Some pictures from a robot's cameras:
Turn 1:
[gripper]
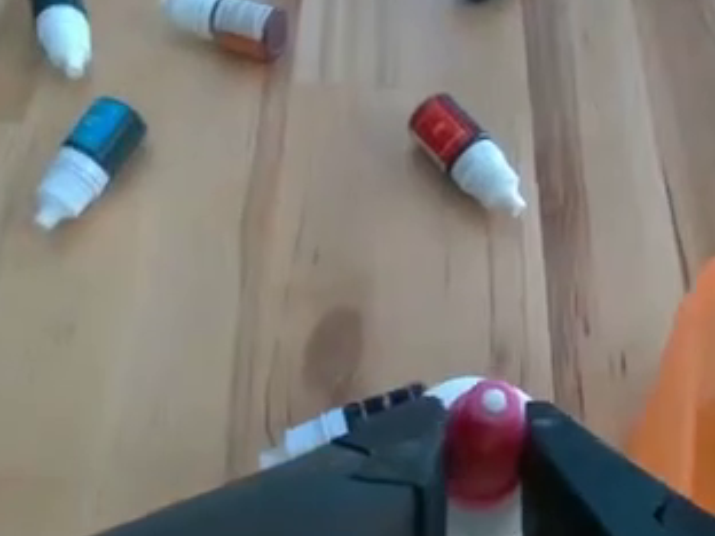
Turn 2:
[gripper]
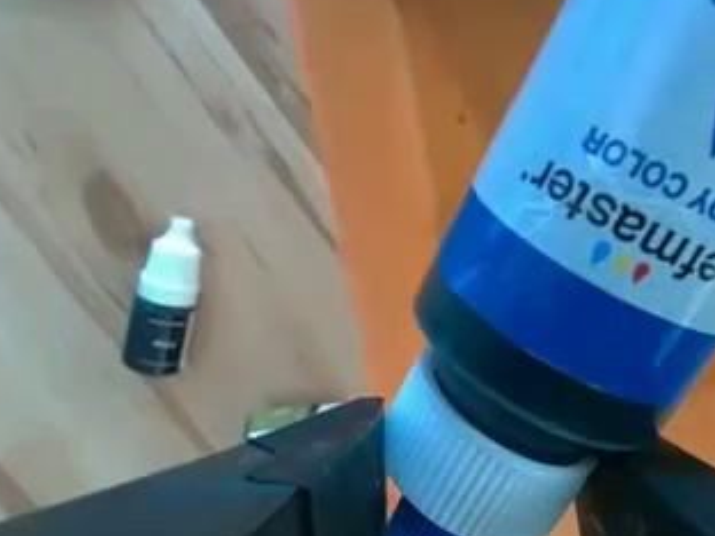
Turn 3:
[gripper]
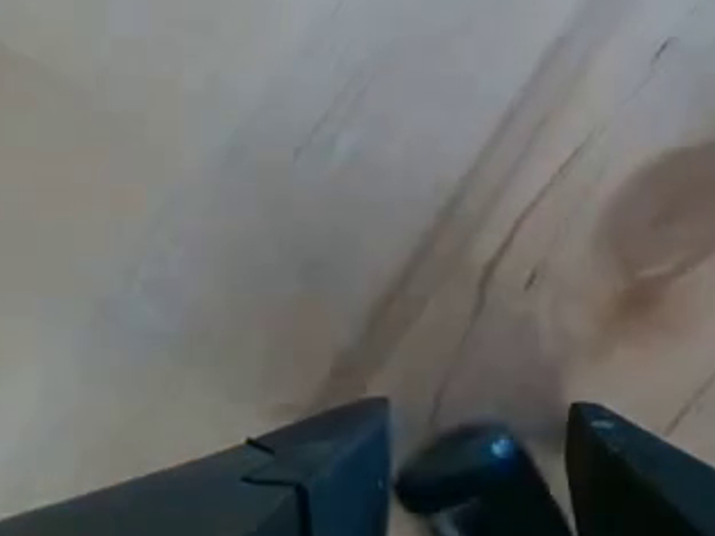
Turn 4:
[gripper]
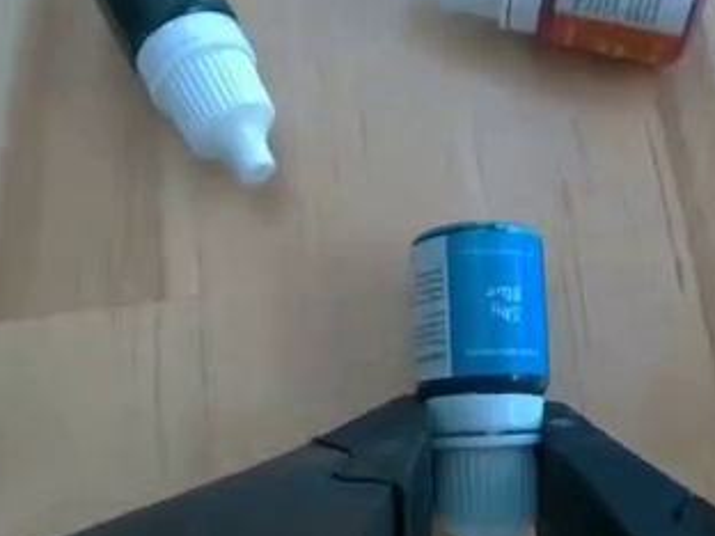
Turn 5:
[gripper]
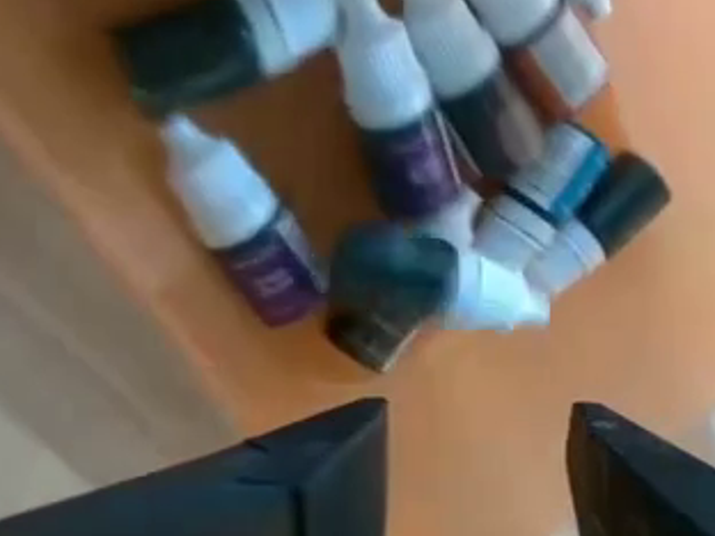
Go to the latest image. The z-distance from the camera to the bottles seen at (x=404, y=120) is 152 mm.
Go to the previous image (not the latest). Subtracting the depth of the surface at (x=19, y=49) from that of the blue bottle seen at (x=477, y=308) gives -34 mm.
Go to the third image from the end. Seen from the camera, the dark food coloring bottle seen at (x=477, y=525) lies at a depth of 104 mm.
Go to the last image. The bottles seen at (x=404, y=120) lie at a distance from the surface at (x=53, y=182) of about 71 mm.
